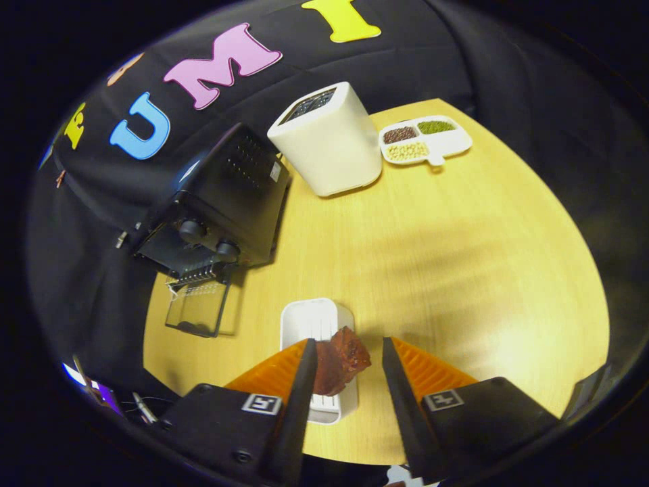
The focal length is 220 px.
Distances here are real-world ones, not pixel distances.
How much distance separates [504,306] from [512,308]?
1.0 cm

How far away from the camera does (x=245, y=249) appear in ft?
1.066

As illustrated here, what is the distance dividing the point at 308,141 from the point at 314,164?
0.047 m

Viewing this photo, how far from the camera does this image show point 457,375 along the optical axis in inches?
2.87

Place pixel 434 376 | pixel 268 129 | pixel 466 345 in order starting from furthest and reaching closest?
pixel 268 129, pixel 466 345, pixel 434 376

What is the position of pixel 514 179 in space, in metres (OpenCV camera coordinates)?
(0.260, -0.108, 0.209)

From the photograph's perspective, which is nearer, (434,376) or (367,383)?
(434,376)

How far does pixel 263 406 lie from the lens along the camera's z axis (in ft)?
0.185

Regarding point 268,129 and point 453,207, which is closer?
point 453,207

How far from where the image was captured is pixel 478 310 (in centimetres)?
17.2

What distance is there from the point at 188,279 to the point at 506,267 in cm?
55.6

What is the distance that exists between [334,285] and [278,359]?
0.580ft

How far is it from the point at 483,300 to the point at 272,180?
15.96 inches

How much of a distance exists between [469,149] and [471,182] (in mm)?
93

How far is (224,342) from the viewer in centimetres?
32.8

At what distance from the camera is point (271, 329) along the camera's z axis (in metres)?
0.289

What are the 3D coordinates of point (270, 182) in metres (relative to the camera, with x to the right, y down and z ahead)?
(-0.104, -0.131, 0.397)

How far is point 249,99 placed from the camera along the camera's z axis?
0.546 meters

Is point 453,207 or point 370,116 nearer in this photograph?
point 453,207

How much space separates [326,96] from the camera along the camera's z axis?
30.4cm

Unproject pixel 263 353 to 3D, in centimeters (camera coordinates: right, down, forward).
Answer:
(-9.2, 18.0, 27.6)

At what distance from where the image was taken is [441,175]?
0.279 m

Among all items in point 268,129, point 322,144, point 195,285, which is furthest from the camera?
point 268,129
